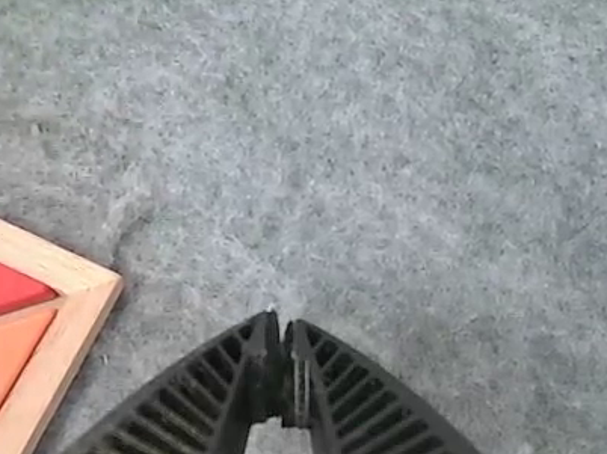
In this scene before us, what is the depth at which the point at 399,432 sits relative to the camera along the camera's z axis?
0.098 meters

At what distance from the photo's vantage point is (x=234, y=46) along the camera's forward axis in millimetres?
214

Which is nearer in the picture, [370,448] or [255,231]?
[370,448]

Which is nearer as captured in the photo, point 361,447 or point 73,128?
point 361,447

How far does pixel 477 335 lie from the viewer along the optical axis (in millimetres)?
193

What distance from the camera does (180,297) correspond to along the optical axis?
18.6 centimetres

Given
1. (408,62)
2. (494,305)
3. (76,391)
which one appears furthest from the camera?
(408,62)

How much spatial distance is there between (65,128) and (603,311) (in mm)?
167

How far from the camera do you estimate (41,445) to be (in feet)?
0.557

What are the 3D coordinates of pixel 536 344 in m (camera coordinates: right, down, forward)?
(0.068, 0.034, 0.195)

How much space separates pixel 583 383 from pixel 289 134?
0.370 ft

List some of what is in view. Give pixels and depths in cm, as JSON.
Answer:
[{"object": "grey carpet", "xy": [514, 92], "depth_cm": 22.3}]

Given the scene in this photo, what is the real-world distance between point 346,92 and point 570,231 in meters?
0.082

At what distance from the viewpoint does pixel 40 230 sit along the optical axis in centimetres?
18.7

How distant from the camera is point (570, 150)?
0.719ft

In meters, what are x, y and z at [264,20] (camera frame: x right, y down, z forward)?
(-0.012, -0.066, 0.219)

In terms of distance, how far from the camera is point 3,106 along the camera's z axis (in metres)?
0.198

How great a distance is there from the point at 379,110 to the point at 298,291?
6.5 cm
